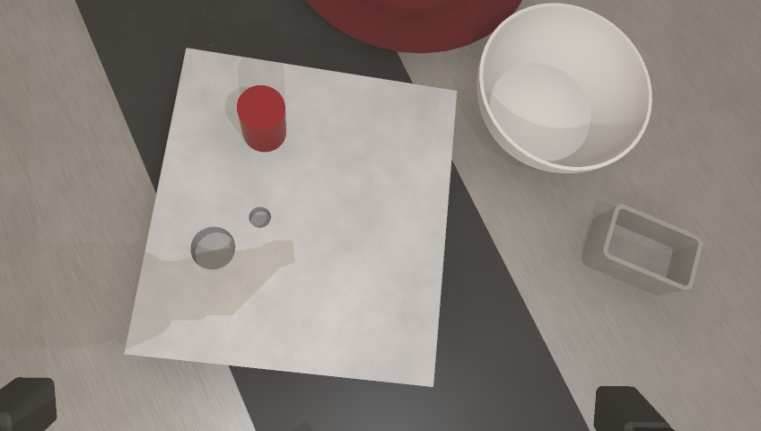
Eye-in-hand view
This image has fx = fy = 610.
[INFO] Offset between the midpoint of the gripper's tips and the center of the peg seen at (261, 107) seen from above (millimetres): 163 mm
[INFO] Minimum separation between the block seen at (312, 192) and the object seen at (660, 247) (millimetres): 120 mm
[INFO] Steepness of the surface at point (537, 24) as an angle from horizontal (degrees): 71 deg
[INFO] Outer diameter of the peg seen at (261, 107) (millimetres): 29 mm
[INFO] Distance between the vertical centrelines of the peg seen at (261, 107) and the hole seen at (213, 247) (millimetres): 86 mm
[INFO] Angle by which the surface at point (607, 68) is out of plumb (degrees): 25 deg
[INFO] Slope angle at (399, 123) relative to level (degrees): 0 deg
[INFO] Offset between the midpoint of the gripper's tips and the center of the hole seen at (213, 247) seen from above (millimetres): 100 mm
